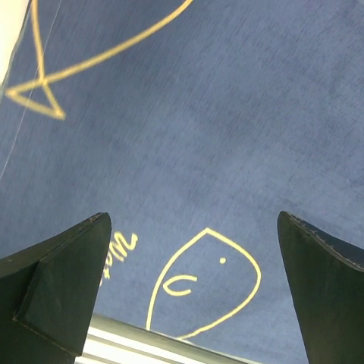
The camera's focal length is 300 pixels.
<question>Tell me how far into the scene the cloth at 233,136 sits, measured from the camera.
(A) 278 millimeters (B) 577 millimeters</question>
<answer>(A) 278 millimeters</answer>
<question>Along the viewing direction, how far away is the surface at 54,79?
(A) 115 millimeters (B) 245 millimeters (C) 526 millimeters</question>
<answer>(B) 245 millimeters</answer>
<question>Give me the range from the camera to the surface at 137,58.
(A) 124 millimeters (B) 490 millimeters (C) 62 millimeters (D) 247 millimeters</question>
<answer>(D) 247 millimeters</answer>
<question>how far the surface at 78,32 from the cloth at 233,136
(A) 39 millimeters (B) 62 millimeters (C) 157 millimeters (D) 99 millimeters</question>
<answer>(C) 157 millimeters</answer>
